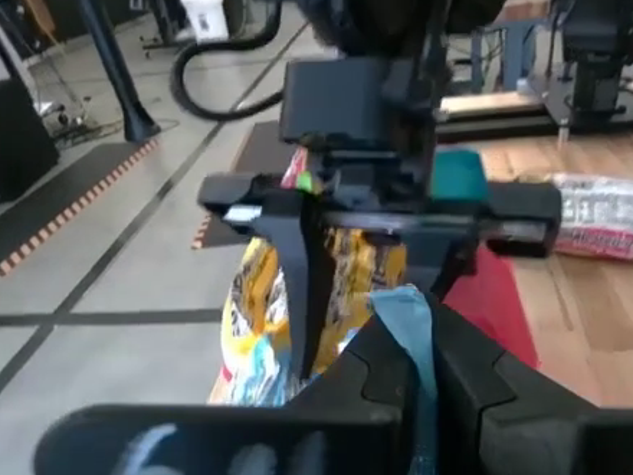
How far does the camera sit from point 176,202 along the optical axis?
2531 millimetres

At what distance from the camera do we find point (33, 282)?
7.003ft

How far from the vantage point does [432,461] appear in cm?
7.9

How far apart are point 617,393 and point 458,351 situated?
28.9 centimetres

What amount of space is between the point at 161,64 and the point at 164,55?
12.91 inches

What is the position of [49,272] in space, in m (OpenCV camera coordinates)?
(-1.155, 0.153, 2.178)

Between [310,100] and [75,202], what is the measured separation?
113.35 inches

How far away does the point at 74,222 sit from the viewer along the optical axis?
255.5cm

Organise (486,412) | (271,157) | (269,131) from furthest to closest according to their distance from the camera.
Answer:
(269,131)
(271,157)
(486,412)

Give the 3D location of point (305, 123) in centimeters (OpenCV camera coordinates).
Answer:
(-0.4, -4.5, 18.6)

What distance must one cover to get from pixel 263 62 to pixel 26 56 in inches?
75.95

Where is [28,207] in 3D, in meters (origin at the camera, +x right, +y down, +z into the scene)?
(-1.602, -0.167, 2.803)

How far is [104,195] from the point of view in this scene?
108.81 inches

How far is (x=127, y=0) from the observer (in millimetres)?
5588

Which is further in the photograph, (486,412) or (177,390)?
(177,390)

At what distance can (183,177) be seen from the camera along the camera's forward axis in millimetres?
2784

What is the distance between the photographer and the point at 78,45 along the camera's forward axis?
555.3 centimetres

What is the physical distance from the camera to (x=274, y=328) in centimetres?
25.3

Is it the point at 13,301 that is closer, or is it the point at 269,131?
the point at 13,301

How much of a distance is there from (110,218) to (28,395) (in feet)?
3.652

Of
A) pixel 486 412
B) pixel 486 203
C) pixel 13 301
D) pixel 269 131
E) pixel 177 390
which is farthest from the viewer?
pixel 269 131

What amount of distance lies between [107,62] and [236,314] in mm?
3448

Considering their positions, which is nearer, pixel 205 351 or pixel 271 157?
pixel 205 351
